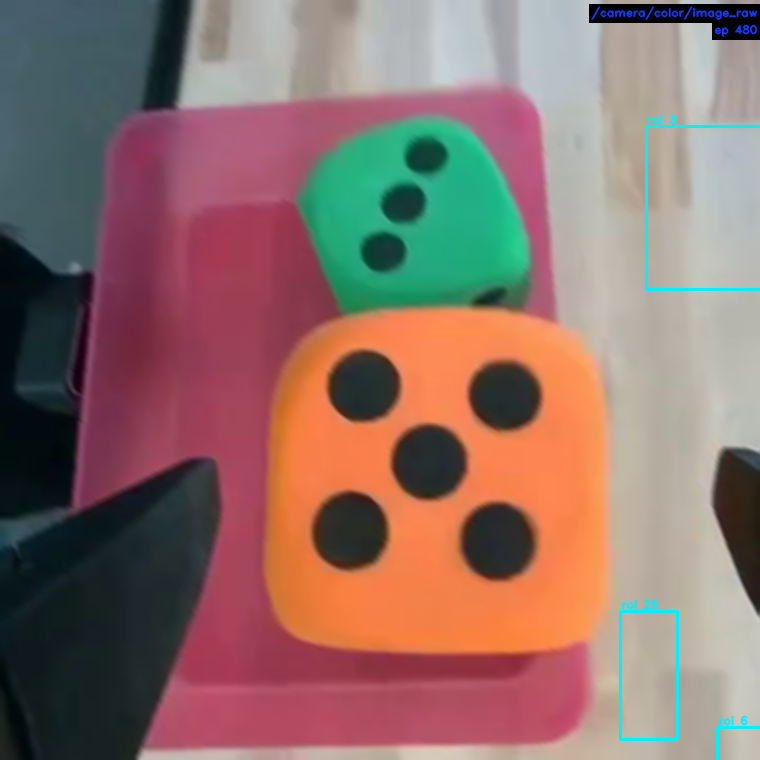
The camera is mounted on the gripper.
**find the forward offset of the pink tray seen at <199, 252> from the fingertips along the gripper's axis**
10.0 in.

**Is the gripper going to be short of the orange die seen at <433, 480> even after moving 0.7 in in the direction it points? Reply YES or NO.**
YES.

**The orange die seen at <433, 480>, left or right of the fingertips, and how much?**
0.3 in left.

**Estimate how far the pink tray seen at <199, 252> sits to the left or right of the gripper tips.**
4.8 in left.

